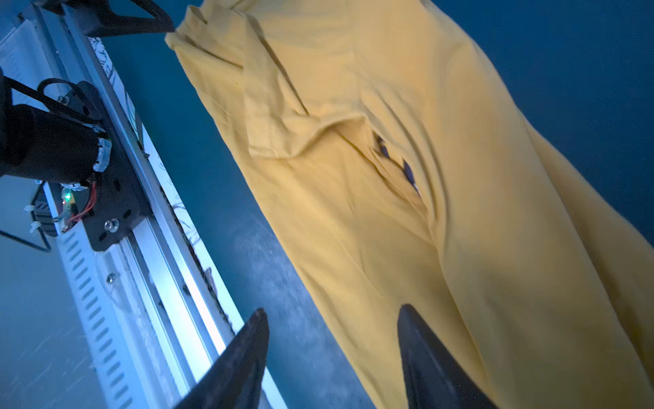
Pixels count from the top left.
forward distance from the gripper tips along the approach axis to the metal rail seen at (x=141, y=248) = 127 mm
the metal rail seen at (x=141, y=248) left/right from fingers = 188 mm to the left
